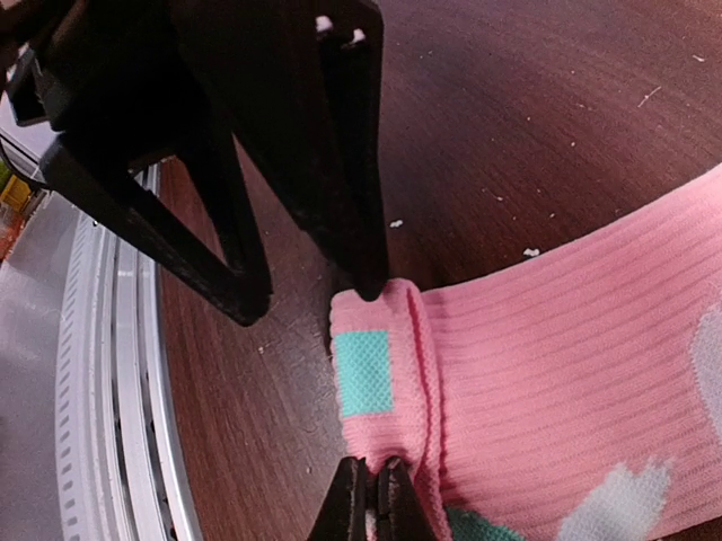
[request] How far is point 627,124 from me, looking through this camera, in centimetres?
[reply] 11.3 centimetres.
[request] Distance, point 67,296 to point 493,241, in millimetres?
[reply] 324 millimetres.
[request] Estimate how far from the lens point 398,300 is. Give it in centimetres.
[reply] 10.7 centimetres.
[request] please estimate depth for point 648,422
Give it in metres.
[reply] 0.071 metres.
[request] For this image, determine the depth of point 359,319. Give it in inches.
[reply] 4.2 inches.
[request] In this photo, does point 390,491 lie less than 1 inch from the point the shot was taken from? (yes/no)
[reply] No.
